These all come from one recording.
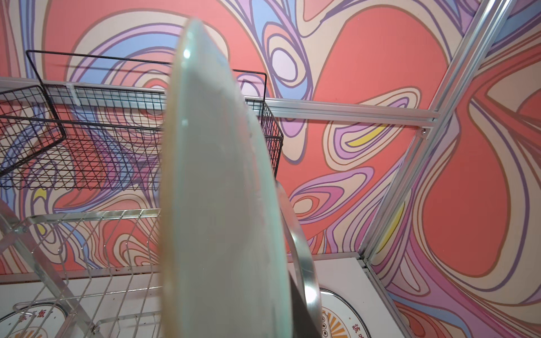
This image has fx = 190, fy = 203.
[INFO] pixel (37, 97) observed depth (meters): 0.300
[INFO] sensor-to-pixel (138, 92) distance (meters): 0.324
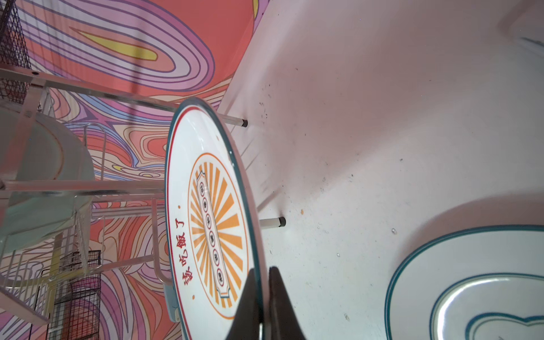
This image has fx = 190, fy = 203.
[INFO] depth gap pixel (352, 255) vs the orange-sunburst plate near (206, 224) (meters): 0.067
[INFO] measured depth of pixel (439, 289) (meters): 0.170
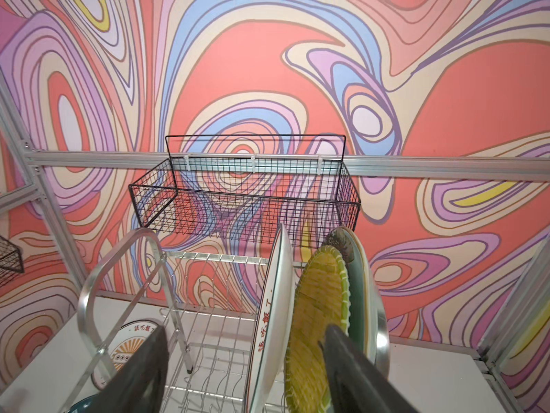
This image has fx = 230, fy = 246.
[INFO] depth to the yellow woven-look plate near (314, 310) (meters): 0.313
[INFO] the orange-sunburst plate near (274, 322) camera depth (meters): 0.197
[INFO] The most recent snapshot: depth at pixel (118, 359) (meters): 0.546
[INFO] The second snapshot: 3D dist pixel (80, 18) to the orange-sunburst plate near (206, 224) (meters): 0.474
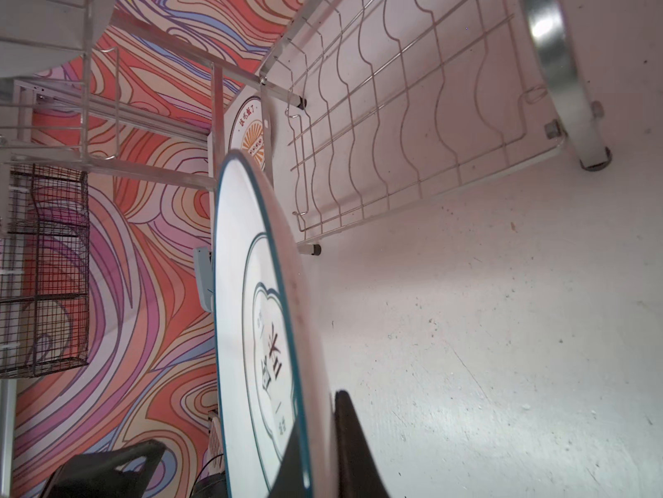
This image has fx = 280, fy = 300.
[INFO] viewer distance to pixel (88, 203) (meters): 0.627
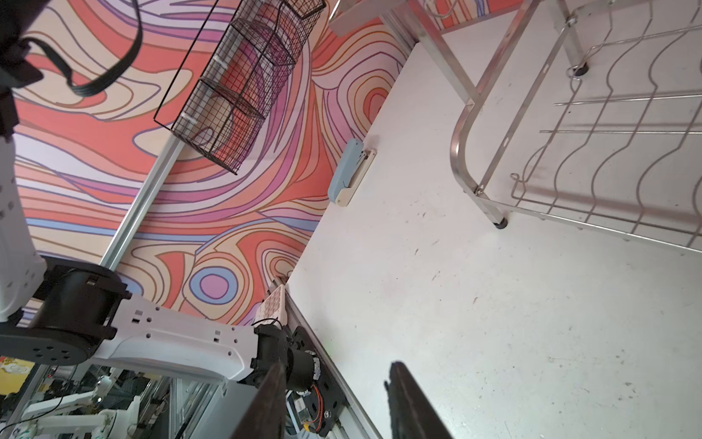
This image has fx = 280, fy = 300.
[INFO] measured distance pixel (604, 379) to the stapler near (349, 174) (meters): 0.515
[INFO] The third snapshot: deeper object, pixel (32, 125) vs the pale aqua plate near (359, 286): pixel (32, 125)
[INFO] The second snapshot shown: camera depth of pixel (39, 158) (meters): 0.222
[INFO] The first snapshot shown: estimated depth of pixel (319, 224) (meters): 0.599
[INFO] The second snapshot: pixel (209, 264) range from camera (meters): 0.171
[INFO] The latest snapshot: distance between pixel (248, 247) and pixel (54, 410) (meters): 0.916
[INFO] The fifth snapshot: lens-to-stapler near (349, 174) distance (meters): 0.668
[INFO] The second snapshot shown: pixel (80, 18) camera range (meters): 0.365
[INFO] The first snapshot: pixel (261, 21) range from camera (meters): 0.345
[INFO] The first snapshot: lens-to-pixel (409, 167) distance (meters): 0.493
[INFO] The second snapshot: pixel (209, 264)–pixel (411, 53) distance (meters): 0.284
